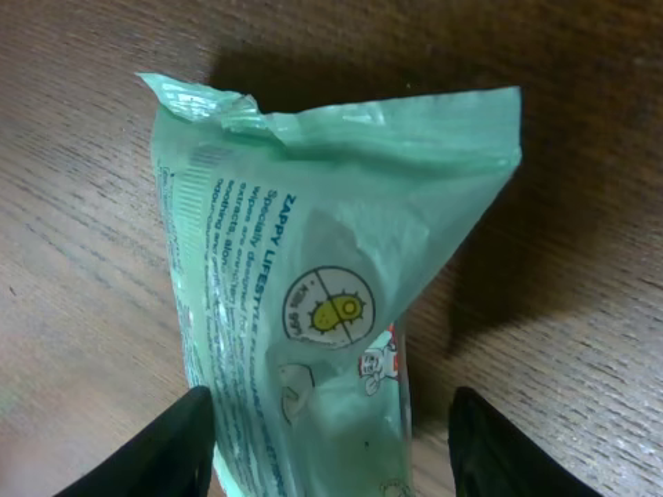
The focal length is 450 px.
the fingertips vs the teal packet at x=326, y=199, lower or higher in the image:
lower
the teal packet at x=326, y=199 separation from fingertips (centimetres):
5
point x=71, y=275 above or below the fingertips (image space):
above
